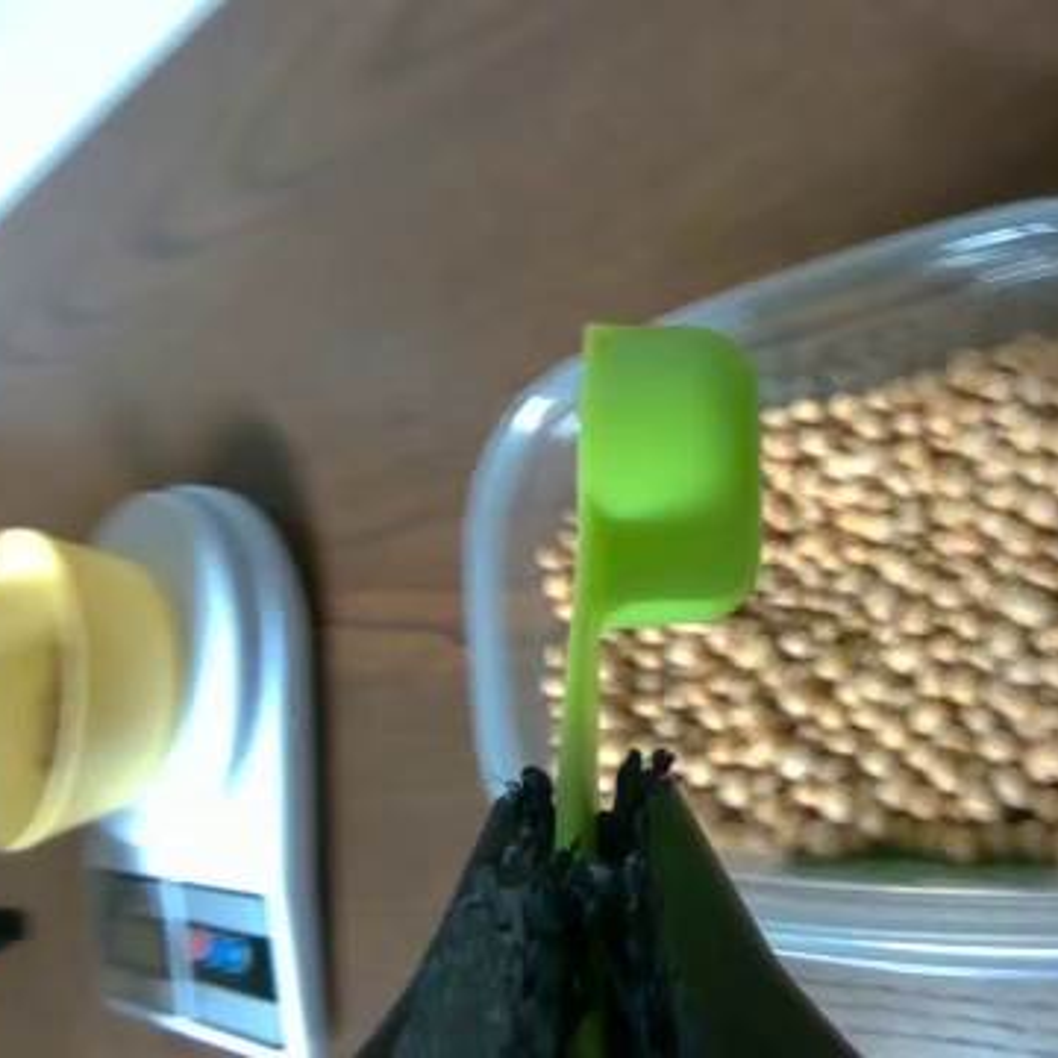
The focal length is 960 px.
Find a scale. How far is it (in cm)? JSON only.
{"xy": [201, 856], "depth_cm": 37.1}
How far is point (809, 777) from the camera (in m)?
0.184
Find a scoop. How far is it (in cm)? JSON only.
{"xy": [671, 386], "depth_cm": 11.7}
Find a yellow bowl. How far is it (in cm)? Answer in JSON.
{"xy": [24, 783], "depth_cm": 38.4}
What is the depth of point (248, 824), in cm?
35.2
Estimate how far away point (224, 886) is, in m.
0.360
